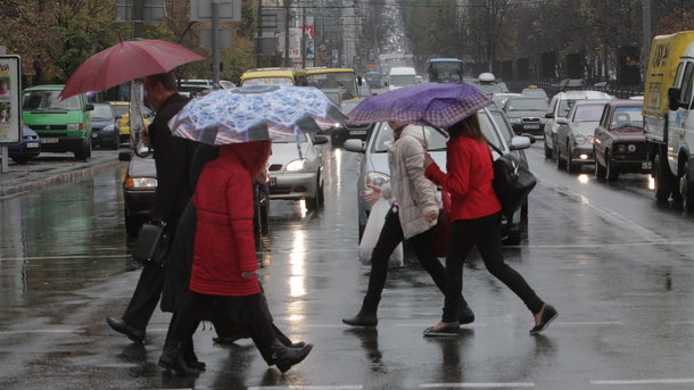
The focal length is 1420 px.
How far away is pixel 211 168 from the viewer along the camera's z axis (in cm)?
802

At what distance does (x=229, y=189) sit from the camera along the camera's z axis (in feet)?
26.0

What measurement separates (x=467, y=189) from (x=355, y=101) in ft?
129

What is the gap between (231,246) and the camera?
26.2 ft

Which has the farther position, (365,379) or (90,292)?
(90,292)

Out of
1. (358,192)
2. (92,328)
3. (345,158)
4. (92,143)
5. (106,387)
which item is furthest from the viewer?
(92,143)

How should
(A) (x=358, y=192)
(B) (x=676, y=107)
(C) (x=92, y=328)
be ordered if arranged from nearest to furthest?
(C) (x=92, y=328)
(A) (x=358, y=192)
(B) (x=676, y=107)

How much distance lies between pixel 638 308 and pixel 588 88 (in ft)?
220

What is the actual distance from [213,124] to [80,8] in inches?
1643

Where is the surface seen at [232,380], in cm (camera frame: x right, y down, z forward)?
(-67, 109, 831)

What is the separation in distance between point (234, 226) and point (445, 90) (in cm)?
232

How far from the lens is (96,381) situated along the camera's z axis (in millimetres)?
8320

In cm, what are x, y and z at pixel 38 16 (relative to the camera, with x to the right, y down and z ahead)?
(-893, -516, 4103)

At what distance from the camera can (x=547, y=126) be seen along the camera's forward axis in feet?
120

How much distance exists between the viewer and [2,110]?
31.0m

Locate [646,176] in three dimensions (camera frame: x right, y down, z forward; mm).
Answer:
(6096, -370, 28875)

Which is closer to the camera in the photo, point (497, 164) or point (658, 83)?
point (497, 164)

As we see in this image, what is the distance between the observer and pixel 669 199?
2258 cm

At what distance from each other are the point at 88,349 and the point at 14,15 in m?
33.0

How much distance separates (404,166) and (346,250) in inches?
222

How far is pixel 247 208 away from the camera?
7.96 m

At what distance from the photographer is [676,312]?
1064 cm
